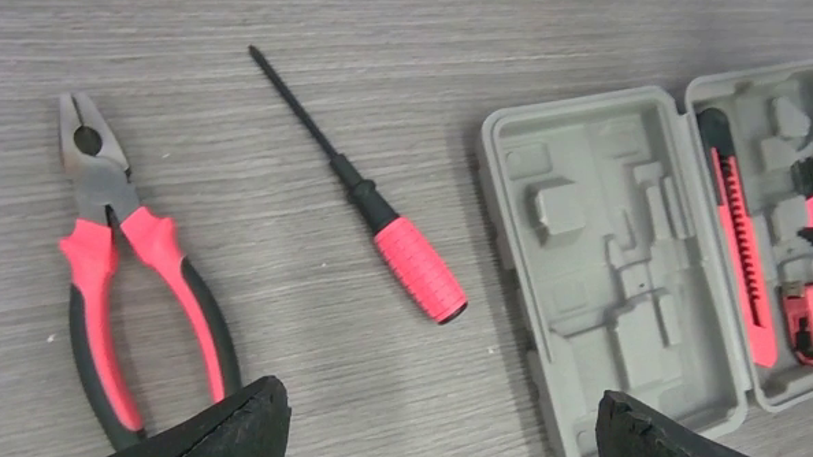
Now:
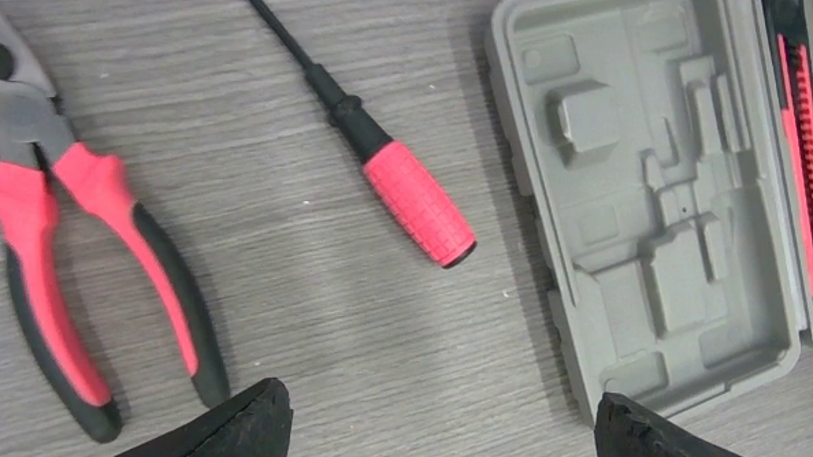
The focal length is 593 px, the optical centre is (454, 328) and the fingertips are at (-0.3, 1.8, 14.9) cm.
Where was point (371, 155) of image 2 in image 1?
[381, 228]
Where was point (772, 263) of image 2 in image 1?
[718, 331]
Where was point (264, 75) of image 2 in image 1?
[296, 161]
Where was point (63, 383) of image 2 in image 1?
[106, 408]
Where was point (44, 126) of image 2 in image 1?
[117, 192]
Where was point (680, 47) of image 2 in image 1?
[633, 154]
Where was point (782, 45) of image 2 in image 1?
[715, 156]
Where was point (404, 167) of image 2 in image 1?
[408, 238]
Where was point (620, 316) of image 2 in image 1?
[590, 374]
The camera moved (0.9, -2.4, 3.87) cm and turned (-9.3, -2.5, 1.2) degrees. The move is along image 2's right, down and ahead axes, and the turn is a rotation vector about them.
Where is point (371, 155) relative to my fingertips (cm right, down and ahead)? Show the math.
In image 1: (381, 228)
Lens distortion: small
With the camera's turn undone = (381, 228) rotated by (9.3, 2.5, -1.2) degrees = (402, 127)
Parallax in x = 402 − 371 = 31 px
Pixels from centre = 402 − 454 = -52 px
Depth = (focal length × move right − pixels from centre × move ahead) / parallax = (593 × 0.9 − (-52) × 3.87) / 31 = (533.7 − (-201.24)) / 31 = 734.94 / 31 = 23.7 cm
Right of the camera = (x − centre x) × depth / focal length = (371 − 454) × 23.7 / 593 = -3.3 cm
Down from the camera = (y − centre y) × depth / focal length = (155 − 328) × 23.7 / 593 = -6.9 cm
Offset = (right, down, depth) − fingertips = (-3.3, -6.9, 23.7) − (-0.3, 1.8, 14.9) = (-3.0, -8.7, 8.8) cm
Between the fingers? no
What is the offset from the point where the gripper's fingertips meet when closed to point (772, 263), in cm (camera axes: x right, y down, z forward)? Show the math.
In image 1: (718, 331)
Lens distortion: small
With the camera's turn undone = (718, 331) rotated by (9.3, 2.5, -1.2) degrees = (752, 227)
Parallax in y = 227 − 263 = -36 px
Pixels from centre = 227 − 328 = -101 px
Depth = (focal length × move down − pixels from centre × move ahead) / parallax = (593 × (-2.4) − (-101) × 3.87) / (-36) = (-1423.2 − (-390.87)) / (-36) = -1032.33 / (-36) = 28.7 cm
Right of the camera ≈ 15.6 cm
Down from the camera ≈ -3.2 cm
Offset = (right, down, depth) − fingertips = (15.6, -3.2, 28.7) − (-0.3, 1.8, 14.9) = (15.9, -5.0, 13.8) cm
Between the fingers? no
